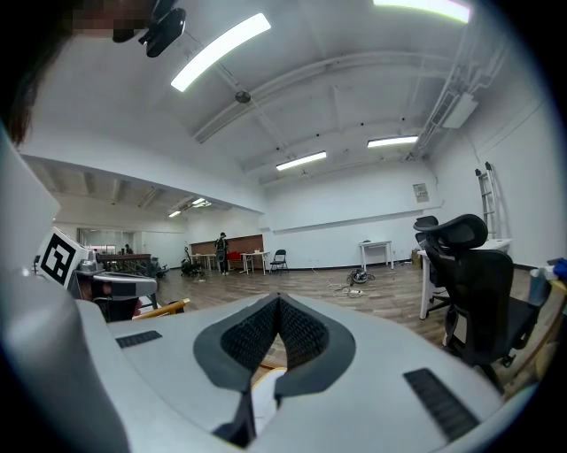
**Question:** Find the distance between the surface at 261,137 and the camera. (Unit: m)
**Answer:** 2.77m

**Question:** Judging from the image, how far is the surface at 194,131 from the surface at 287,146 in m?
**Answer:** 2.14m

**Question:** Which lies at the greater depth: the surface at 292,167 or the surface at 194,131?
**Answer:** the surface at 292,167

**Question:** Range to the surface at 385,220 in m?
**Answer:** 3.33m

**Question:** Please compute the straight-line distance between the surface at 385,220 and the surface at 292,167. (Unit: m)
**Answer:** 3.21m

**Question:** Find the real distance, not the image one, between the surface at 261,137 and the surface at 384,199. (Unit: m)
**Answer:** 3.72m

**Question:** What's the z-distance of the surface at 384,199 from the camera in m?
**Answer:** 3.30m

